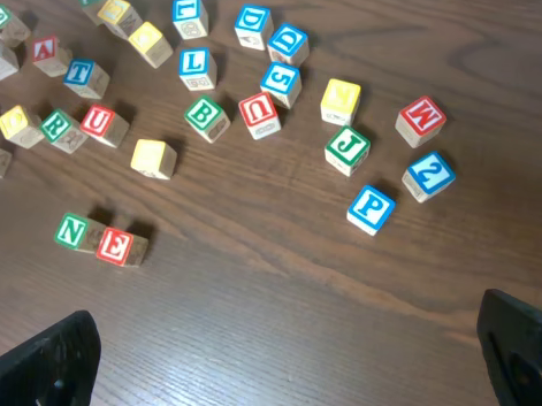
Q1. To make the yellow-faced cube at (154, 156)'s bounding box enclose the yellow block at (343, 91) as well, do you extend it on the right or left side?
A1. Right

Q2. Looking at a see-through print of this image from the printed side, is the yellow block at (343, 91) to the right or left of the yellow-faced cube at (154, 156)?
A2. Right

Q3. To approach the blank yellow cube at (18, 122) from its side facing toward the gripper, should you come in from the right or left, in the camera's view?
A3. Right

